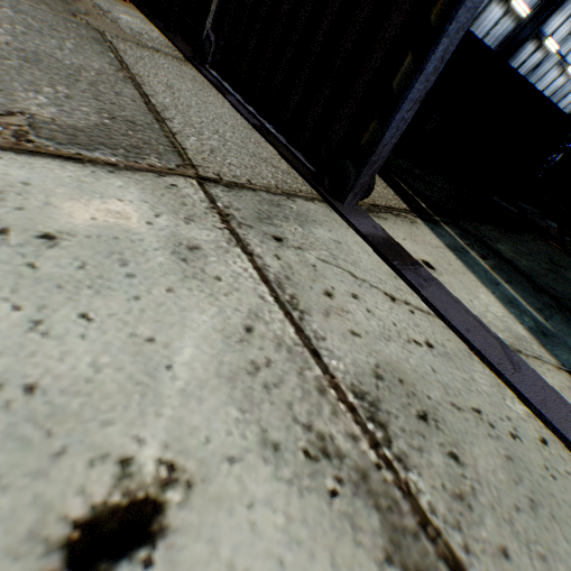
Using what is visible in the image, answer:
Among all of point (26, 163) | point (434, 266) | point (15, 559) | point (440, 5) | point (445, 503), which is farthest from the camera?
point (434, 266)

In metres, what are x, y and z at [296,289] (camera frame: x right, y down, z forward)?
(0.07, 0.03, 2.40)

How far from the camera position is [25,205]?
187cm

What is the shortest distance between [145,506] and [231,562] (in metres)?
0.32

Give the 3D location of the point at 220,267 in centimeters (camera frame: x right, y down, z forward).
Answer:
(-40, -12, 222)

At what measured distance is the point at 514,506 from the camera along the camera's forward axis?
5.99 feet

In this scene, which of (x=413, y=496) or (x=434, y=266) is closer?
(x=413, y=496)

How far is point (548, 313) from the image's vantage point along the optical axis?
4285 mm

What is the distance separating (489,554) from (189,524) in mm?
1280

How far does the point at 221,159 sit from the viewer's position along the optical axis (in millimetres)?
3521

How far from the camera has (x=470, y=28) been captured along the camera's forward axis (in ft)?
52.9

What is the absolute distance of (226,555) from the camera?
3.76 ft

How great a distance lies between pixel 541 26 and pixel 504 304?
71.3 ft

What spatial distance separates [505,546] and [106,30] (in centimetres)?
744

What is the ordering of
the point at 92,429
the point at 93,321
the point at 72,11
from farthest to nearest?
1. the point at 72,11
2. the point at 93,321
3. the point at 92,429

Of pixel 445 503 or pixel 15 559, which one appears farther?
pixel 445 503

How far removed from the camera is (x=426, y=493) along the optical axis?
1654 millimetres

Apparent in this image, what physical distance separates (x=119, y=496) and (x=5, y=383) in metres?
0.55

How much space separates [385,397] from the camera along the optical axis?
78.6 inches

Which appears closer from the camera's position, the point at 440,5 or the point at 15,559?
the point at 15,559

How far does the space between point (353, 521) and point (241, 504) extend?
1.49 feet

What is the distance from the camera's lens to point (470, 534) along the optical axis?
160 centimetres

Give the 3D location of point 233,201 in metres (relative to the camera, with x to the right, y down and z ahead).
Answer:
(-0.43, -0.71, 2.96)
